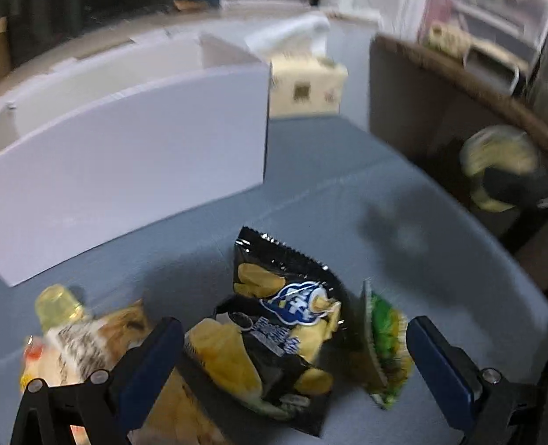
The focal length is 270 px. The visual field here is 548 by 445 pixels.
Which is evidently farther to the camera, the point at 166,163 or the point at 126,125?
the point at 166,163

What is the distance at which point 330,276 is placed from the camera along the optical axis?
15.2 centimetres

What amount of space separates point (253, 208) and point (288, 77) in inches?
7.26

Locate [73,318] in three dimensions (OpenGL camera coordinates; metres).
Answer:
(-0.140, -0.062, -0.139)

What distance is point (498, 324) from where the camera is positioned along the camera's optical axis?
169mm

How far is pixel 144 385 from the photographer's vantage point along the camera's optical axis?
0.068m

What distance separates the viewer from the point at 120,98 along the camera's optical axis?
135 mm

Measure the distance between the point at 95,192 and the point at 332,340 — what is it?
0.657 feet

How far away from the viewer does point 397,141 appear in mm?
910

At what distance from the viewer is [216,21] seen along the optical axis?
336 mm

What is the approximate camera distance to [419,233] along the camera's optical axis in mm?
234

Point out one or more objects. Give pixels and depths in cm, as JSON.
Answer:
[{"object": "black chip bag", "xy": [275, 332], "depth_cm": 12.5}]

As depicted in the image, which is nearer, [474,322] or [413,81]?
[474,322]

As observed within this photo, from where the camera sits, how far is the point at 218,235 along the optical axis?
0.716ft

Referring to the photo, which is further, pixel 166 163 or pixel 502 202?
pixel 166 163

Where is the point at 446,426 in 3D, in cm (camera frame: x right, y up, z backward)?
(11.7, -14.1, -11.8)

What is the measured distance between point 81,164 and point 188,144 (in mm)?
81

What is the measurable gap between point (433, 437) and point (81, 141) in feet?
1.001
